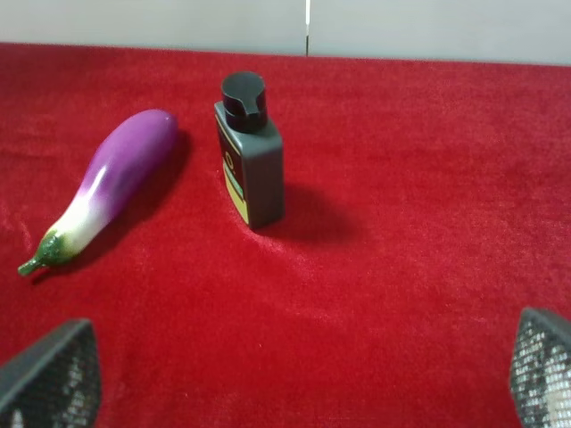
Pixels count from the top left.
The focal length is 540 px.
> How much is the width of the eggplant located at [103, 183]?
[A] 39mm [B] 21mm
[A] 39mm
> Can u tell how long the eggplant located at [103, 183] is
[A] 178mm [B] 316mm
[A] 178mm
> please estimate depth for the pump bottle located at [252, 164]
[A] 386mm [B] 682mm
[A] 386mm
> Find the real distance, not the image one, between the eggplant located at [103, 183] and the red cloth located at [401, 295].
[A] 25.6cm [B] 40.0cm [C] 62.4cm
[A] 25.6cm
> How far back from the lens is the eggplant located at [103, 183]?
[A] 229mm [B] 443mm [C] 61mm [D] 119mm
[B] 443mm
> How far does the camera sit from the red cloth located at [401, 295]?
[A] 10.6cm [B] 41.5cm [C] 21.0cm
[B] 41.5cm
